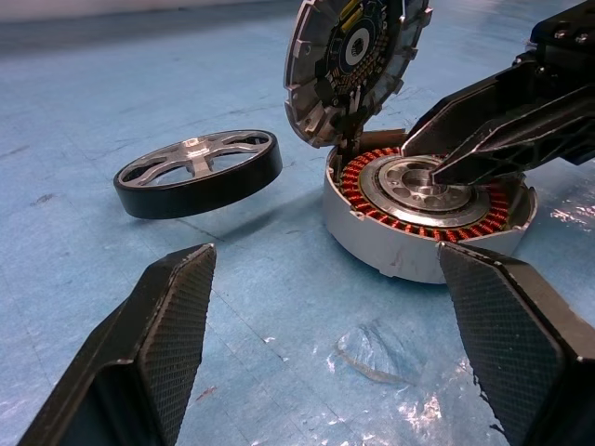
point (19, 302) or point (318, 211) in front = point (19, 302)
true distance point (94, 237) to point (337, 87) (cm) = 13.5
point (337, 87) camera distance (cm) = 16.6
point (19, 404) distance from lens (cm) = 11.4
point (94, 237) observed depth (cm) = 17.7
farther of point (399, 343) and point (99, 158) = point (99, 158)
point (19, 404) ↔ point (399, 343) distance (cm) = 12.8
